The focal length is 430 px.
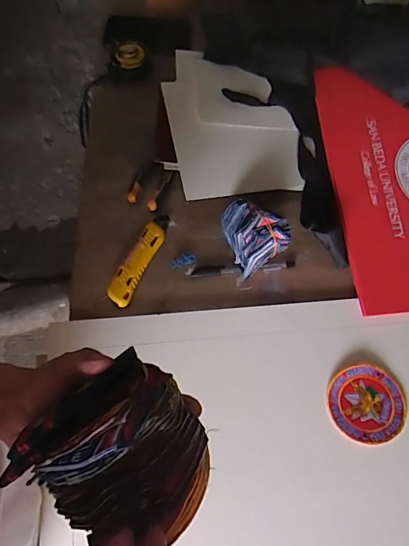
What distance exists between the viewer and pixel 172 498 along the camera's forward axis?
26.7 centimetres

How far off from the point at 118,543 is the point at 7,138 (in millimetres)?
1785

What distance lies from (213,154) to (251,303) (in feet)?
0.710

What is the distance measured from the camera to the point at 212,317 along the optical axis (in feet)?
1.872

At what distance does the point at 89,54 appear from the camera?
5.341 feet

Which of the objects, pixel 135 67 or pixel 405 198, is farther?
pixel 135 67

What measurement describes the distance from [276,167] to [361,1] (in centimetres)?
30.6

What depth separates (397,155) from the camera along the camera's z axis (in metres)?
0.622

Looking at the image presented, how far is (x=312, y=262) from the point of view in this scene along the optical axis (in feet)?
1.974

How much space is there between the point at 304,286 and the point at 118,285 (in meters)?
0.252

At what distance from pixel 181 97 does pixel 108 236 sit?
22.4 cm

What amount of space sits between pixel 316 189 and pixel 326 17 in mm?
271

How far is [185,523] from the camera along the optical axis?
0.266m

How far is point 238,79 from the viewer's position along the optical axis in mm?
635

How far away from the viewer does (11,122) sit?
1700 millimetres

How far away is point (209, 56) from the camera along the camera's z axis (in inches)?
24.95

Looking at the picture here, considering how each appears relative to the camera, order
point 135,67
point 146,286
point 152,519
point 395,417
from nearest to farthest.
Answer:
point 152,519 → point 395,417 → point 146,286 → point 135,67

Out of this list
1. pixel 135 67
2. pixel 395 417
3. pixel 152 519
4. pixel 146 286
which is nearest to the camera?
pixel 152 519

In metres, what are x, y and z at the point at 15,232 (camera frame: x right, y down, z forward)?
(-0.661, -0.139, 1.498)

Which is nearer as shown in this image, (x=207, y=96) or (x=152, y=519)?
(x=152, y=519)

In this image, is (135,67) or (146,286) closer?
(146,286)

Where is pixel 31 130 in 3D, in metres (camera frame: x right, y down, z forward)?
(-0.666, -0.549, 1.656)

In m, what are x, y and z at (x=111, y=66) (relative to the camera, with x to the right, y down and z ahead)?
(-0.153, -0.339, 0.704)
